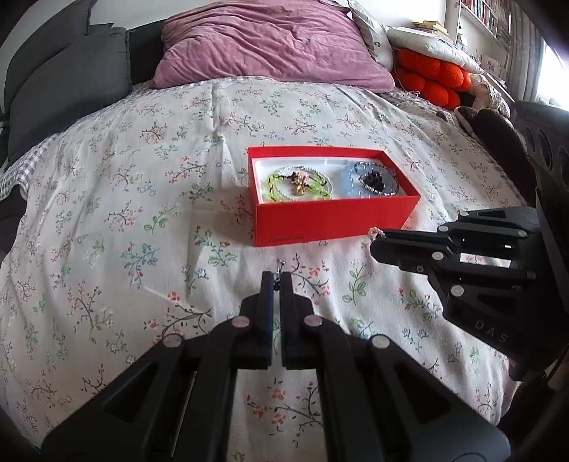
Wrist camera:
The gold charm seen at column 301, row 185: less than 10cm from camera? No.
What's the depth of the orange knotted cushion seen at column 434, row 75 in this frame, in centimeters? Roughly 55.9cm.
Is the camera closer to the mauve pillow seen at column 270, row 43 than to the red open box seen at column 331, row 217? No.
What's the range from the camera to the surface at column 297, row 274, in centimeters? Roughly 19.2cm.
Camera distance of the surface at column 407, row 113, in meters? Roughly 0.492m.
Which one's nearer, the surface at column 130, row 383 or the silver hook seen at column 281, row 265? The surface at column 130, row 383.
